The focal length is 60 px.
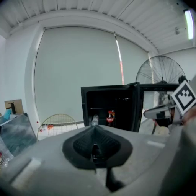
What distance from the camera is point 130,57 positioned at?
127.9cm

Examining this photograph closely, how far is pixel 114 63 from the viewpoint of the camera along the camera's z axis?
114.1 centimetres

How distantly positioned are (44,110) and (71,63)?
99.7cm

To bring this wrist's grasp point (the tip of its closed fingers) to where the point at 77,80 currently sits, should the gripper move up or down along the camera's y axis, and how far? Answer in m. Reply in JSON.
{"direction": "up", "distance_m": 0.352}

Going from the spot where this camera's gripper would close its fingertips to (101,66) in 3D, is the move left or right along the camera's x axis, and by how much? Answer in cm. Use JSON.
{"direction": "right", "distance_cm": 8.7}

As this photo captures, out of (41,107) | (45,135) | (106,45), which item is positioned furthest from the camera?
(106,45)

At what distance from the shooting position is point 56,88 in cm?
83.3

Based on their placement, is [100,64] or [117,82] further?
[117,82]

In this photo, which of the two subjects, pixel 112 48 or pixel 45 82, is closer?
pixel 45 82

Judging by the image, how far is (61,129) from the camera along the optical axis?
2.832 ft

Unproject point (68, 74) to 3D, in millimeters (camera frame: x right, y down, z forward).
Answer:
(-505, -415, 873)

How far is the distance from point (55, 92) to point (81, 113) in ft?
1.987

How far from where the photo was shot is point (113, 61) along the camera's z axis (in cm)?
112.7

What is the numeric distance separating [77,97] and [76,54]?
2.680 feet

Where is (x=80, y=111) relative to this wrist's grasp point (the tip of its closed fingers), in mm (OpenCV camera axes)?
(-314, 196, 921)

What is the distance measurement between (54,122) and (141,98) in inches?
53.48

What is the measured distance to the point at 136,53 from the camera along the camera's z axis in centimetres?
134.5

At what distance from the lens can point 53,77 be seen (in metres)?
0.790

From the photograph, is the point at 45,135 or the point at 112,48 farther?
the point at 112,48

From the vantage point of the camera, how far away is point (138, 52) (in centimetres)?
138.2

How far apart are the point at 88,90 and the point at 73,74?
72.8 cm

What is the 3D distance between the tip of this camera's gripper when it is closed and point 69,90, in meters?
0.963

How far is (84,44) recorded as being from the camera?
34.62 inches

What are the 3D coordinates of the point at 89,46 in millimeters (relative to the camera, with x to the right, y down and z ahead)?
(-146, -1046, 917)

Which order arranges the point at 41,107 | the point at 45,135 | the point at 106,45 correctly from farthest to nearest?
1. the point at 106,45
2. the point at 41,107
3. the point at 45,135

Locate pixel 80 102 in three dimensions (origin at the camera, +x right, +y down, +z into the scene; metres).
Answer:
(-0.313, 0.080, 1.009)

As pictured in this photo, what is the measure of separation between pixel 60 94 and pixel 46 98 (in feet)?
0.919
